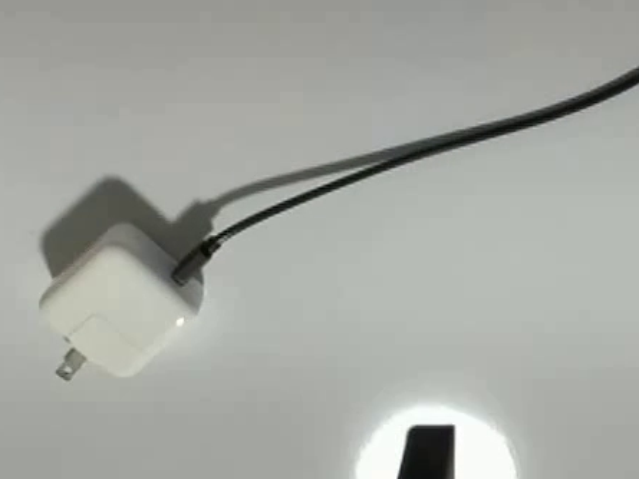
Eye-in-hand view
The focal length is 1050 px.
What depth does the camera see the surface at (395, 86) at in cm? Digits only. 42
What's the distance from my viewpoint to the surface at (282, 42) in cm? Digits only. 42
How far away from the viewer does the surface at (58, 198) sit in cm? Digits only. 45
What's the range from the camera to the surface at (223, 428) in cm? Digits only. 48
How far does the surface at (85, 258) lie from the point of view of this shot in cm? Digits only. 42
